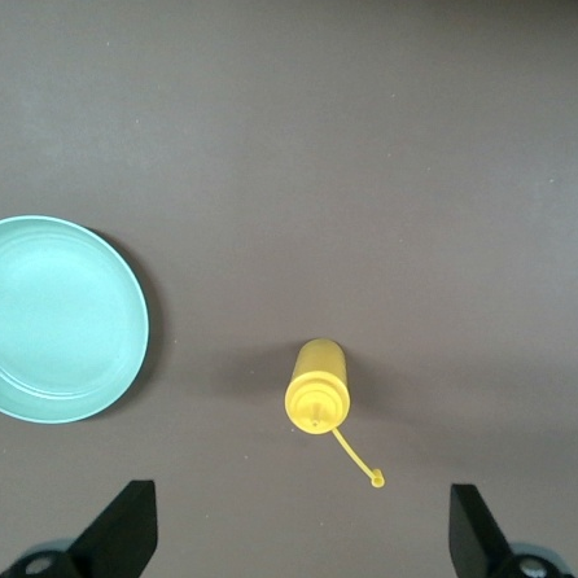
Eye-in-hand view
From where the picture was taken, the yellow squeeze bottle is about 13.9 inches away.
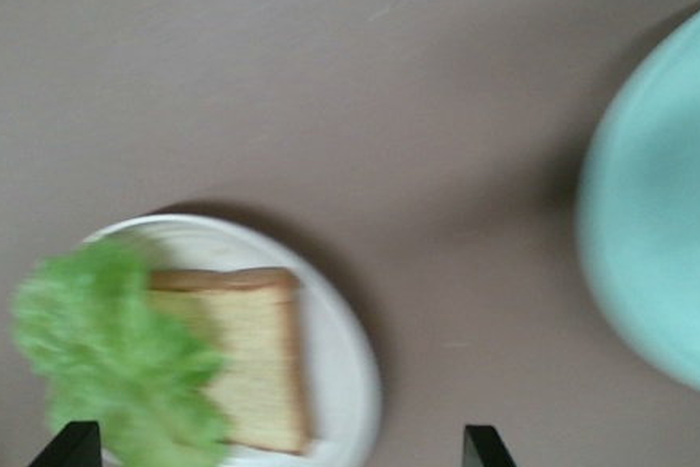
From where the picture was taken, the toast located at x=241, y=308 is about 13.0 inches away.
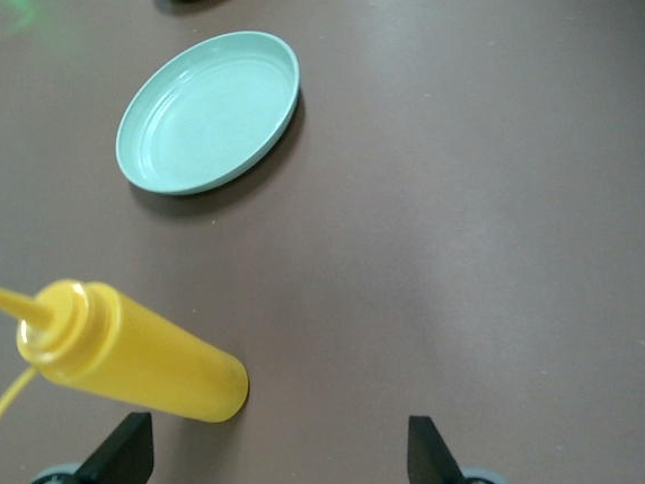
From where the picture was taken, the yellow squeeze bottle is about 7.1 inches away.
